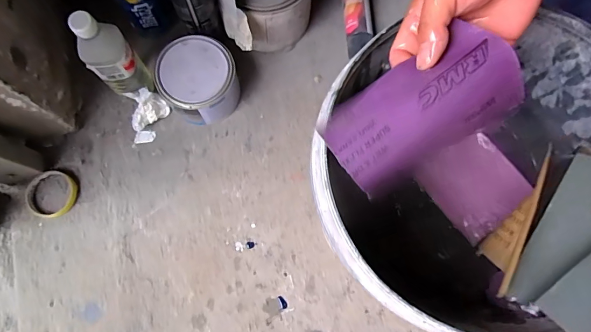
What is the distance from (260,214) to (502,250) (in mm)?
405

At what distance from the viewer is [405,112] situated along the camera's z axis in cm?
27.4

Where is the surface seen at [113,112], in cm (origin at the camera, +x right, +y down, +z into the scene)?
(-34.3, -10.1, 72.2)

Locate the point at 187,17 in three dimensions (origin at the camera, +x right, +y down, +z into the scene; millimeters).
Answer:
(-177, -245, 631)

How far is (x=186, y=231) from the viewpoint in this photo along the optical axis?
68.1cm

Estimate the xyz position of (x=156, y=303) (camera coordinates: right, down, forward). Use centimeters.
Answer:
(-23.6, 23.4, 65.5)

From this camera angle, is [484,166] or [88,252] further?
[88,252]

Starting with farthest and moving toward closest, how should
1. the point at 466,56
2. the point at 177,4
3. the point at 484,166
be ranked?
the point at 177,4 → the point at 484,166 → the point at 466,56

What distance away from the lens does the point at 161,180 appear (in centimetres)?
69.0

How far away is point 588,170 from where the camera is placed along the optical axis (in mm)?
327

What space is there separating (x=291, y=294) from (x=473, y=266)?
0.309 m

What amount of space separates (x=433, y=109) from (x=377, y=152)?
0.049 m

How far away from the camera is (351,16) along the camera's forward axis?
72.8cm

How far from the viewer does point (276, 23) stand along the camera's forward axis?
0.662 metres

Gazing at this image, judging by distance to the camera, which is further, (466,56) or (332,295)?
(332,295)

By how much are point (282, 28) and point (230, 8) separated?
109 mm

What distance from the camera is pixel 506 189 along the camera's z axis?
49.7 cm

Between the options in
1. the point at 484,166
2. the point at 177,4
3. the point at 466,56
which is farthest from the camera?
the point at 177,4

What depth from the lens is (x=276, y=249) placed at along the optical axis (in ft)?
2.217

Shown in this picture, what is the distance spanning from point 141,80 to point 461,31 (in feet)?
2.008

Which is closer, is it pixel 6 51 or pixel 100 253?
pixel 6 51

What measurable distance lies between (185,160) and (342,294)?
0.367m

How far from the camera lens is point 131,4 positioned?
643 millimetres
